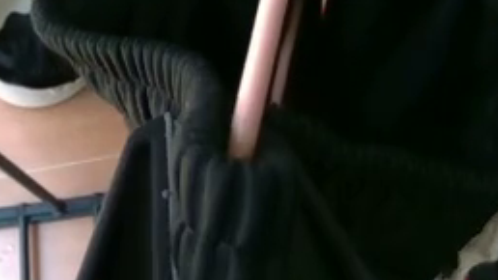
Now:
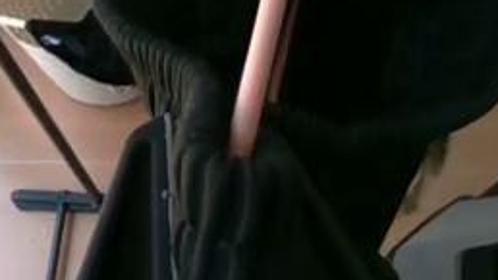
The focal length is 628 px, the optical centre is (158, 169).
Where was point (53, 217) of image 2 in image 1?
[15, 232]
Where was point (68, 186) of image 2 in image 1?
[24, 198]
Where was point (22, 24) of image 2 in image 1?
out of view
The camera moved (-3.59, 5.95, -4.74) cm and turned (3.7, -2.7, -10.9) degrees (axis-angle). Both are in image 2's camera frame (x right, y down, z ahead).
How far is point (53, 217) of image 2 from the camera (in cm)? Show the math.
In image 1: (15, 232)
Lens distortion: small
Corrected for the turn = (15, 232) rotated by (-3.7, 2.7, 10.9) degrees = (32, 247)
Parallax in y = 247 - 217 = 30 px
Pixels from centre = 247 - 169 = 78 px
Depth = (focal length * move down - pixels from centre * move ahead) / parallax = (628 * 5.95 - 78 * (-4.74)) / 30 = (3736.6 - (-369.72)) / 30 = 4106.32 / 30 = 136.9 cm
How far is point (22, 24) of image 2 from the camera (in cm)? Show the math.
In image 1: out of view, so can't triangulate
Depth by eye: about 111.6 cm
